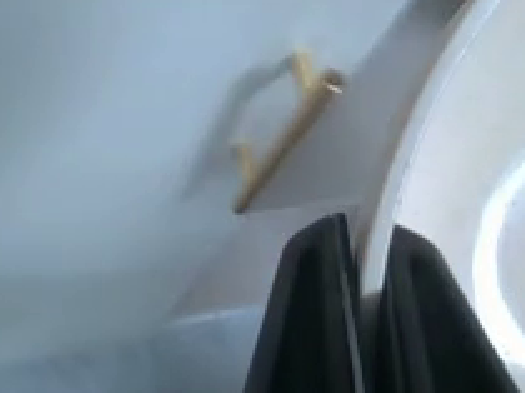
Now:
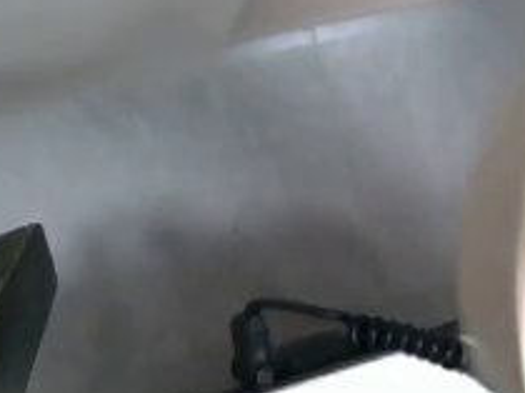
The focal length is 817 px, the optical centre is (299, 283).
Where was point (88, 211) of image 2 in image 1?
out of view
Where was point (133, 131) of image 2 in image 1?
[81, 377]
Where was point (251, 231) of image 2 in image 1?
out of view
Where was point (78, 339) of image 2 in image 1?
out of view
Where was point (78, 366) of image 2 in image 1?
out of view
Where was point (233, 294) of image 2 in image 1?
out of view
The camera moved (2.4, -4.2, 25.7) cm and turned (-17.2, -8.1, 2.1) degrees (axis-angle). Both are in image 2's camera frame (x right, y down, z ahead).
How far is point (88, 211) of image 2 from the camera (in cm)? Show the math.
Same point in image 1: out of view, so can't triangulate
Depth ≈ 68.6 cm
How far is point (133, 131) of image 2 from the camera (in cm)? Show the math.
Same point in image 1: (81, 377)
Lens distortion: small
With the camera's turn undone = (81, 377) rotated by (17.2, 8.1, -2.1) degrees = (199, 136)
Disparity in x = 199 − 133 = 66 px
Pixels from centre = 199 − 299 = -100 px
Depth = (focal length × move right − pixels from centre × move ahead) / disparity = (817 × 2.4 − (-100) × 25.7) / 66 = (1960.8 − (-2570)) / 66 = 4530.8 / 66 = 68.6 cm
